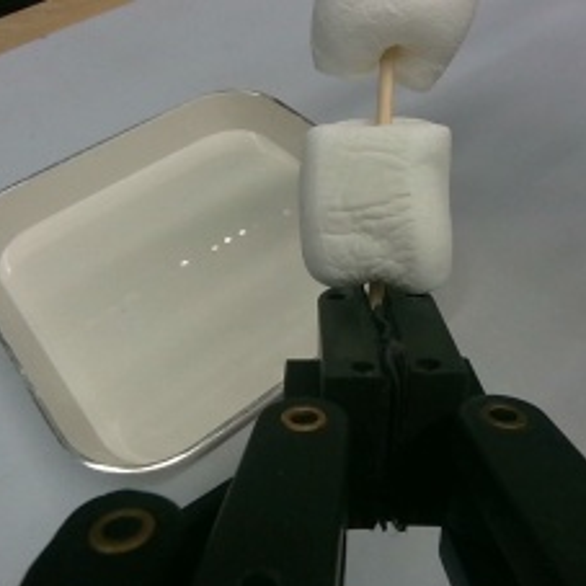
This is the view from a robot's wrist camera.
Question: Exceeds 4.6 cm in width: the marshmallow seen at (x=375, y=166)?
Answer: No.

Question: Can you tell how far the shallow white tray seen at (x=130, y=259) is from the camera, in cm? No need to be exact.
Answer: 23 cm or so.

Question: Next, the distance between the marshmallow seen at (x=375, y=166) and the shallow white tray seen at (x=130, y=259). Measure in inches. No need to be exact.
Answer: It's about 6 in.

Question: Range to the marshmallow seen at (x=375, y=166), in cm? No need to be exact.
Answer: 10 cm, roughly.

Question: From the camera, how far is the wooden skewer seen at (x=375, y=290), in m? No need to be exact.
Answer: Roughly 0.11 m.

